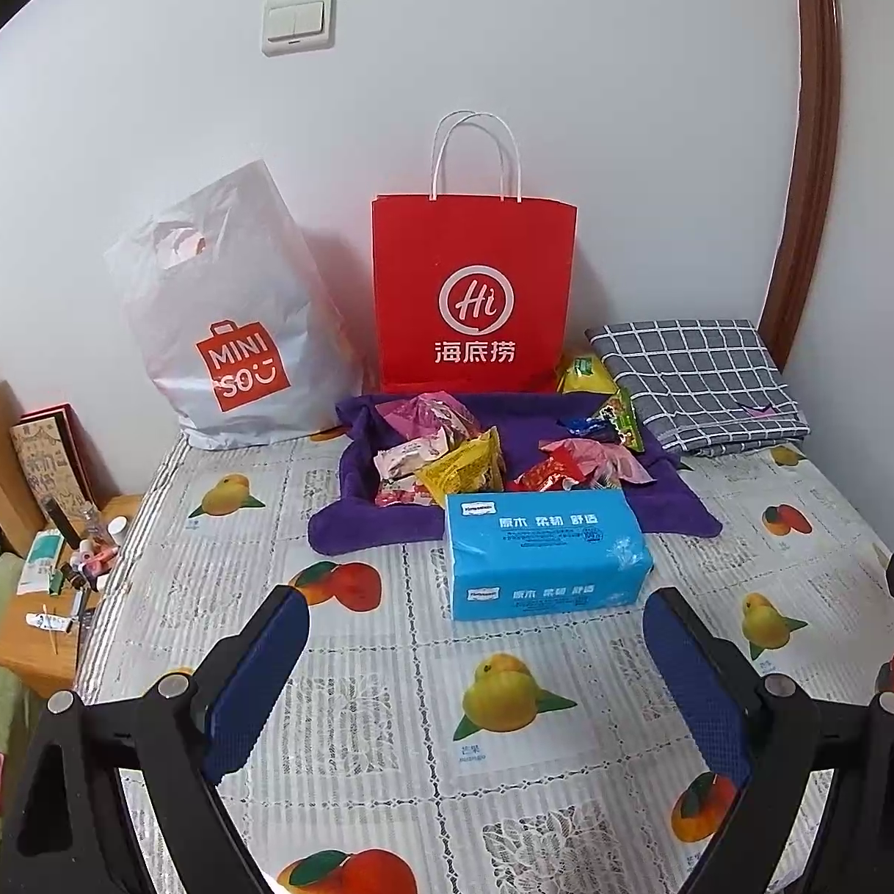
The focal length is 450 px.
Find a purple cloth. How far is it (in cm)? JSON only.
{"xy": [665, 506], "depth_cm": 40.8}
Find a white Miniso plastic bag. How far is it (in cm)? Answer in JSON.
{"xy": [233, 317], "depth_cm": 39.8}
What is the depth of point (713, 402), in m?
0.583
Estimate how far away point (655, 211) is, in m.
0.553
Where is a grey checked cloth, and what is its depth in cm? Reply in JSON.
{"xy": [705, 387], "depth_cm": 60.1}
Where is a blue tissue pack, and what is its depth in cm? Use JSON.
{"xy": [526, 553], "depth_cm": 32.1}
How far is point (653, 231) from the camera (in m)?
0.573
